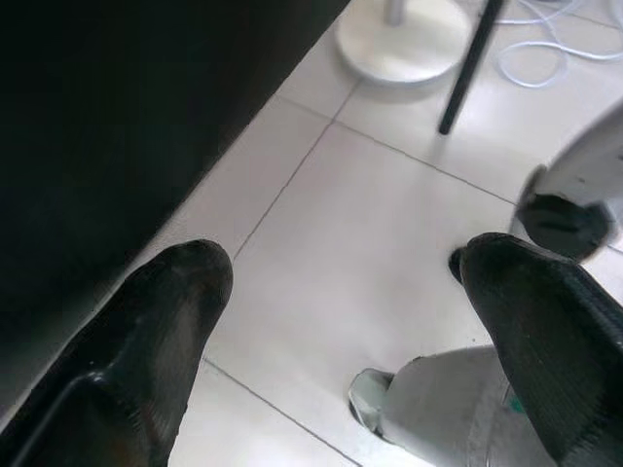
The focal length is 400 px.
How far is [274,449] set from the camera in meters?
0.606

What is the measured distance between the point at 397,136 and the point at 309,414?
22.11 inches

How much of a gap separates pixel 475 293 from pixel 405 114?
811 millimetres

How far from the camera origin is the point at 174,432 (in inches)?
2.97

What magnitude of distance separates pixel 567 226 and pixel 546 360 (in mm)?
429

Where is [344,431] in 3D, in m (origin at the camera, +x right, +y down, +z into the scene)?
(0.045, 0.308, 0.609)

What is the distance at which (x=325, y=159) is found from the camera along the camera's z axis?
82.4 centimetres

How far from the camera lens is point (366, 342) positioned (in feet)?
2.163

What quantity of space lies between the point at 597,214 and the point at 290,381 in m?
0.483

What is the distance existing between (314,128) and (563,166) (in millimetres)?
532

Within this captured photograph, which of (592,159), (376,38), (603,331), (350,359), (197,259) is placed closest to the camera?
(603,331)

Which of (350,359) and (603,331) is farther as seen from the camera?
(350,359)

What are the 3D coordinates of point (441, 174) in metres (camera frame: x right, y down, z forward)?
(0.254, -0.115, 0.796)

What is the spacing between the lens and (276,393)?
63.6 cm

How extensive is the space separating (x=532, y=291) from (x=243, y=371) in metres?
0.639

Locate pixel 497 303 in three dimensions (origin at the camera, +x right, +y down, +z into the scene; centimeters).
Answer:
(4.1, 1.6, 8.7)

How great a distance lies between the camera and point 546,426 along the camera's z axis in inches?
2.84

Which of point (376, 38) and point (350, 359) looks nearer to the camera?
point (350, 359)

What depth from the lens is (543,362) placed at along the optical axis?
0.234ft

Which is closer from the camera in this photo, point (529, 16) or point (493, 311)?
point (493, 311)

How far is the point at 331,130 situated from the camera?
33.30 inches

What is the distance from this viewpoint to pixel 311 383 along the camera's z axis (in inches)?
25.12

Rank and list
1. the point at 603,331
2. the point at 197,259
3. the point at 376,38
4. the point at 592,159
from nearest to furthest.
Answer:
the point at 603,331, the point at 197,259, the point at 592,159, the point at 376,38
